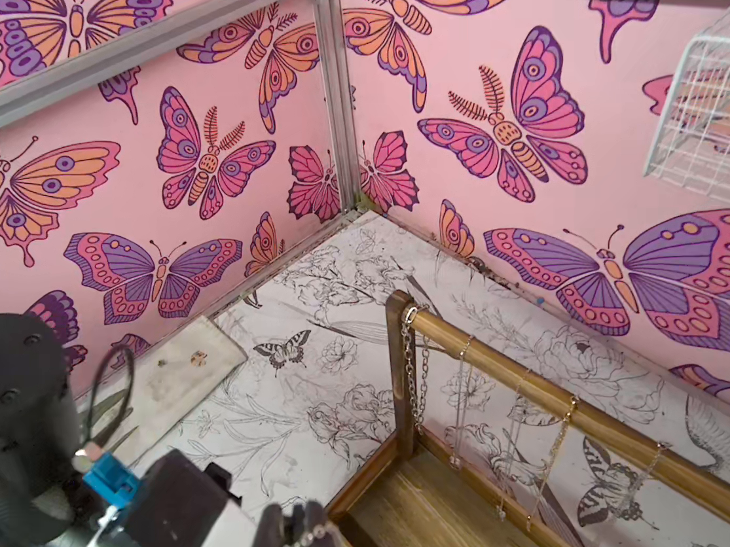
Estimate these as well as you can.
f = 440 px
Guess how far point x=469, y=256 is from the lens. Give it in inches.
30.6 in

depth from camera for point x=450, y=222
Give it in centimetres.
77.0 cm

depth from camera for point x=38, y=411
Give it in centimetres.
15.2 cm

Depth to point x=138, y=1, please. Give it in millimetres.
513 mm

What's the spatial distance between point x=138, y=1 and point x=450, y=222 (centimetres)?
54.4 cm

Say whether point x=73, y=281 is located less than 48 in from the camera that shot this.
yes

